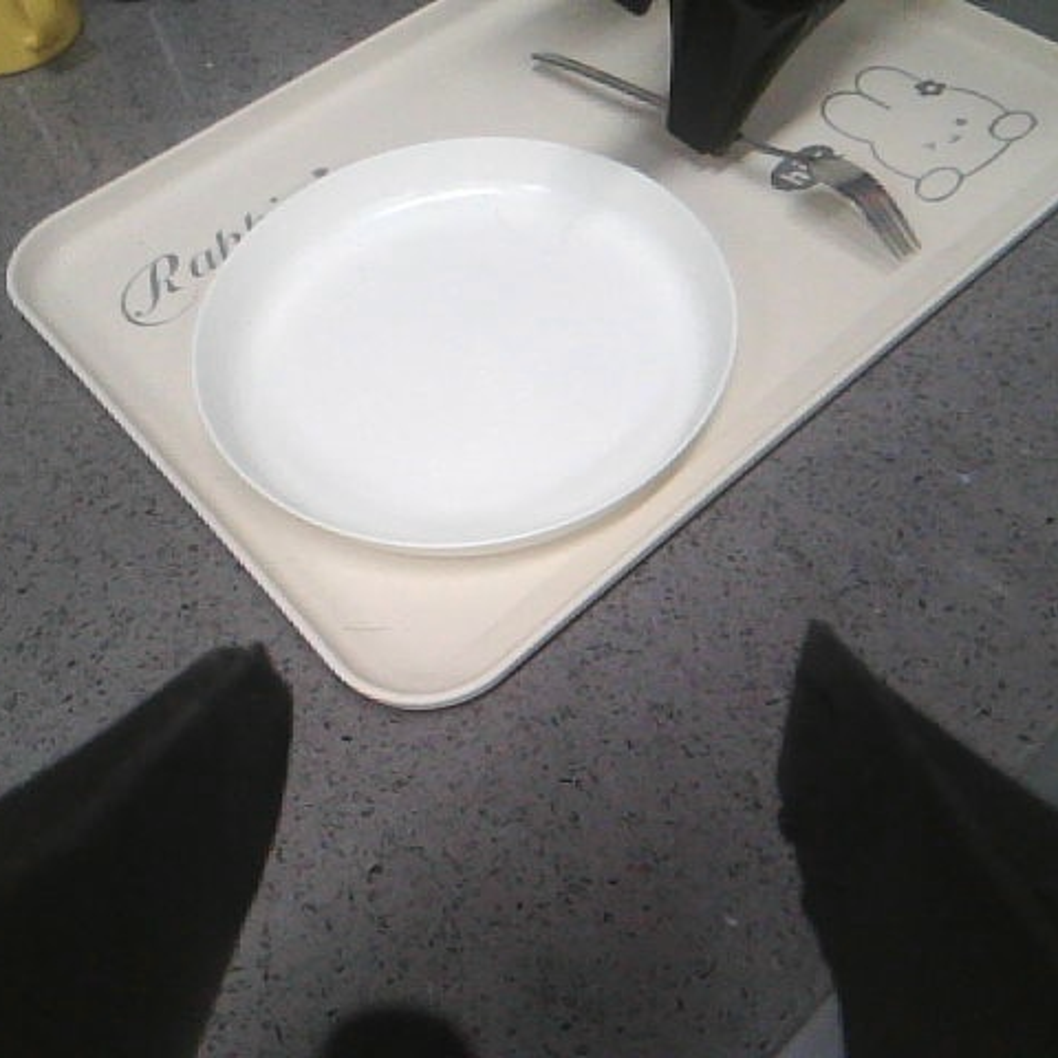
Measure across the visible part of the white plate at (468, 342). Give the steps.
Physical size ≈ 18.0 cm
Edge pixels: (195, 346), (732, 346)
Apparent size = 732 - 195 = 537 px
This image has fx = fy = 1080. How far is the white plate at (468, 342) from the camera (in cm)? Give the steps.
Depth = focal length × physical size / apparent size = 1080 × 18.0 / 537 = 36.2 cm
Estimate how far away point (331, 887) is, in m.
0.283
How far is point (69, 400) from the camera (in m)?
0.384
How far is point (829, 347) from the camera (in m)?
0.372
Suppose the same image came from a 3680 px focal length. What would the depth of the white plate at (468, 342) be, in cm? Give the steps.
Depth = focal length × physical size / apparent size = 3680 × 18.0 / 537 = 123.4 cm
